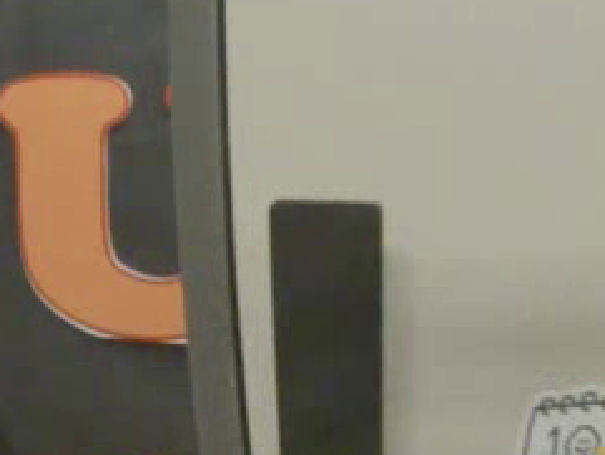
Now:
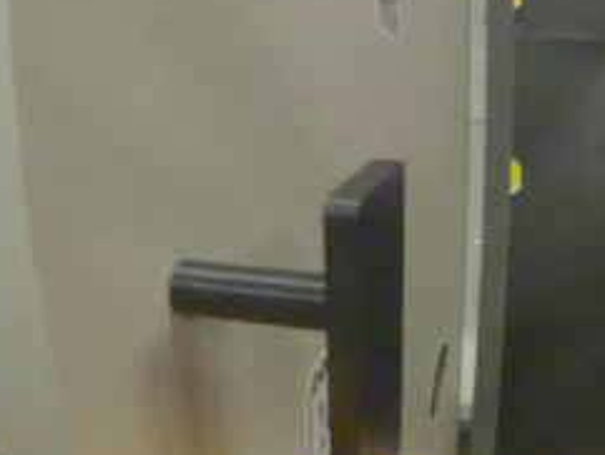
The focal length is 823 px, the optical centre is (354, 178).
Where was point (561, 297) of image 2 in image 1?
out of view
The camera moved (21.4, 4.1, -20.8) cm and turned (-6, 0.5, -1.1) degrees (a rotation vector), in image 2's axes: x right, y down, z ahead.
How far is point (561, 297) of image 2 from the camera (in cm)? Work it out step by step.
Match in image 1: out of view, so can't triangulate
Depth by eye ≈ 93.5 cm
